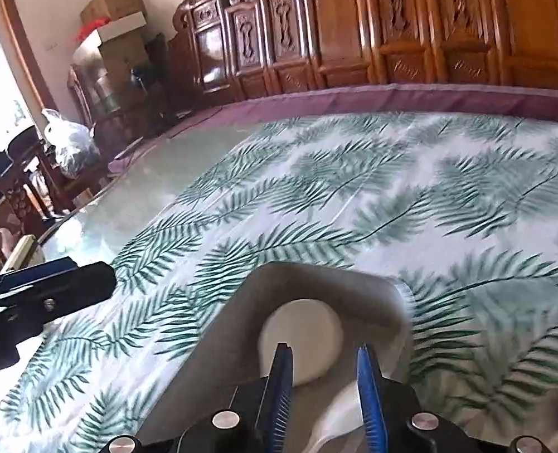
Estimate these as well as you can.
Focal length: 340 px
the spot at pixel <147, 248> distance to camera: 45.7 centimeters
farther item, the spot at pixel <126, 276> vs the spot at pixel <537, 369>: the spot at pixel <126, 276>
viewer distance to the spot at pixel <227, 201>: 47.9 centimeters
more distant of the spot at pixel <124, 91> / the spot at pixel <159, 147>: the spot at pixel <124, 91>
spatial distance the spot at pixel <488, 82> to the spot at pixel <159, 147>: 103.5 centimeters
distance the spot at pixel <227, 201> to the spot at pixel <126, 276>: 17.3 centimeters
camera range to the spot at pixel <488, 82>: 90.3 centimeters
